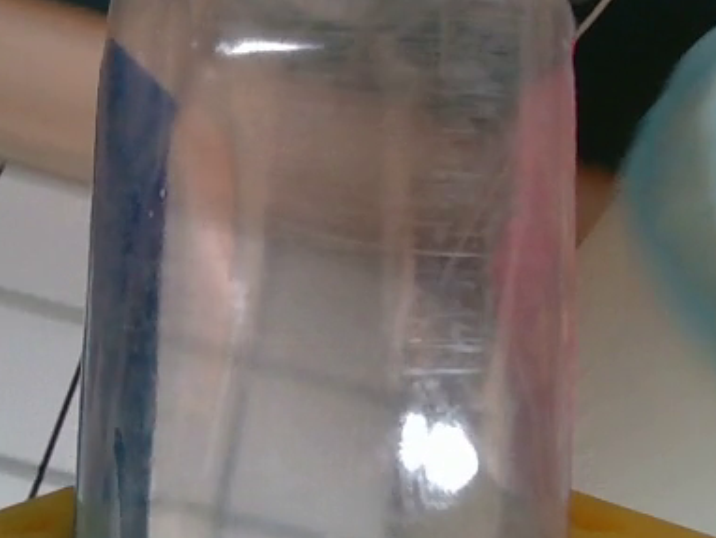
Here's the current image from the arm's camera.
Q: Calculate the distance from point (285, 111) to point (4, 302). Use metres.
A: roughly 0.415 metres
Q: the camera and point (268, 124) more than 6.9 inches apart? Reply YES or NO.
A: NO
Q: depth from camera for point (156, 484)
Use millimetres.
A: 71 millimetres.
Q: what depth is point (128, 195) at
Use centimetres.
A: Point (128, 195) sits about 7.7 centimetres away.
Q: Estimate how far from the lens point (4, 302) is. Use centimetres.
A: 43.8 centimetres.
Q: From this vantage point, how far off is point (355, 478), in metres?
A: Estimated at 0.075 metres.
